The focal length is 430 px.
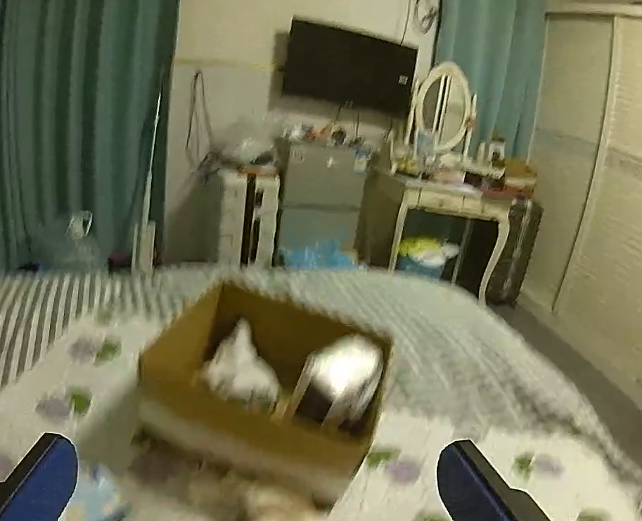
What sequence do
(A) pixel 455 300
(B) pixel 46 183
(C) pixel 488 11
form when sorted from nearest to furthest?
(A) pixel 455 300 < (B) pixel 46 183 < (C) pixel 488 11

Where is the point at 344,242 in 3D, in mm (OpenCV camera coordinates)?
(118, -89, 2138)

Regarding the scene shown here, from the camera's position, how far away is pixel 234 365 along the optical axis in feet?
1.513

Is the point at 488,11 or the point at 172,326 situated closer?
the point at 172,326

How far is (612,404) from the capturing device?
171.4 cm

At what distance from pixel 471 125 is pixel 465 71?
332mm

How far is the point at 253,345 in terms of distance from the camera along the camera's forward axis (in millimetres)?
525

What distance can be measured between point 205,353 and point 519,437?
42.9 cm

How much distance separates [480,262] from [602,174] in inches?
37.26

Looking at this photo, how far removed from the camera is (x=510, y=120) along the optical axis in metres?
2.536

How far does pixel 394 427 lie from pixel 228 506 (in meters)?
0.241

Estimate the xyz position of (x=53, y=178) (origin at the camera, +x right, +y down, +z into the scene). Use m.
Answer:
(-1.358, -0.467, 1.916)

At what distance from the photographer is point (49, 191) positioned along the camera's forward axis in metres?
1.922

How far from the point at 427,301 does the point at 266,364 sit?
1.290ft

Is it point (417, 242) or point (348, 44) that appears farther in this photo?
point (417, 242)

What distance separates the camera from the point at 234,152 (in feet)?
6.211

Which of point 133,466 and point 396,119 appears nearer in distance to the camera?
point 133,466

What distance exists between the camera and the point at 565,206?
2.370 meters

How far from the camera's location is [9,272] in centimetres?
187.9

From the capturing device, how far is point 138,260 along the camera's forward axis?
2.048 meters

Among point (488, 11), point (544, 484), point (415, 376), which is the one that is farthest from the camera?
point (488, 11)

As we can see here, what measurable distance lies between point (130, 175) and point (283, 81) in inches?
35.97

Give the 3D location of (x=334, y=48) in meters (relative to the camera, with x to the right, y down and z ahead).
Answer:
(0.100, -1.101, 2.059)
